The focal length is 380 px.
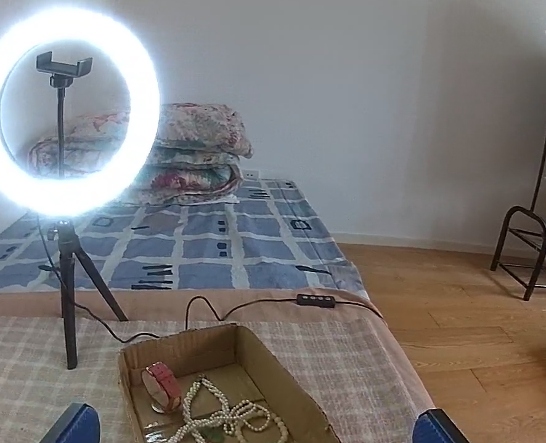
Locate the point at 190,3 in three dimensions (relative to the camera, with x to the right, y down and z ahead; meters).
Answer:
(-0.338, -0.982, 1.450)

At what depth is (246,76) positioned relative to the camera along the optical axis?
1589 mm

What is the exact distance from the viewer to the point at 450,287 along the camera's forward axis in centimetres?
151.0

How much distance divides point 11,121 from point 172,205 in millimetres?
631

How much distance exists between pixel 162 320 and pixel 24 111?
102.0cm

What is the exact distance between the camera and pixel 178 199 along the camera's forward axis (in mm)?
1221

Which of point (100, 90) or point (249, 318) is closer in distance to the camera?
point (249, 318)

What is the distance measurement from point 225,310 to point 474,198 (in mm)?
1739

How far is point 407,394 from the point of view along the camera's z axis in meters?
0.431

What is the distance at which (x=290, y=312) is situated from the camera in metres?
0.619

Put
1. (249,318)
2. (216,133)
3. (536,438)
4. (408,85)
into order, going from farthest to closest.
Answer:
(408,85) → (216,133) → (536,438) → (249,318)

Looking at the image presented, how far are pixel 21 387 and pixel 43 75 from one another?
4.090ft

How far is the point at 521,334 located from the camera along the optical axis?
1.187 metres

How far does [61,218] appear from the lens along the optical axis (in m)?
0.453

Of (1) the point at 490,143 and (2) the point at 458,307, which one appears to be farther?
(1) the point at 490,143

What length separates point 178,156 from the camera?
116.6 cm

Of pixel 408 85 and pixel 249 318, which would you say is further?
pixel 408 85

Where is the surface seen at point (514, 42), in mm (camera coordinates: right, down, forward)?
(1282, -1033, 1576)

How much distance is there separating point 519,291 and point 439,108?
0.958m

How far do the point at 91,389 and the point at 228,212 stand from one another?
0.803 metres

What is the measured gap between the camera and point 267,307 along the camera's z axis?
0.628m

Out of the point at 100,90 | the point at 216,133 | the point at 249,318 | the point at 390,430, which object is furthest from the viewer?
the point at 100,90

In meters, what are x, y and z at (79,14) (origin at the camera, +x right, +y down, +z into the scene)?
(-0.209, -0.248, 0.345)
